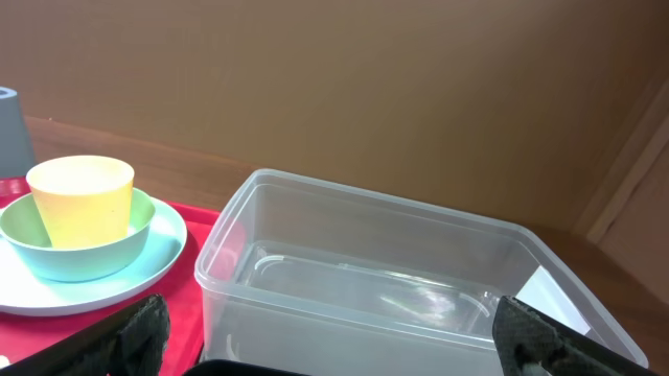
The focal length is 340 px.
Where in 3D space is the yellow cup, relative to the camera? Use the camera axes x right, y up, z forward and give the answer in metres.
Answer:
(-0.217, 0.002, 0.289)
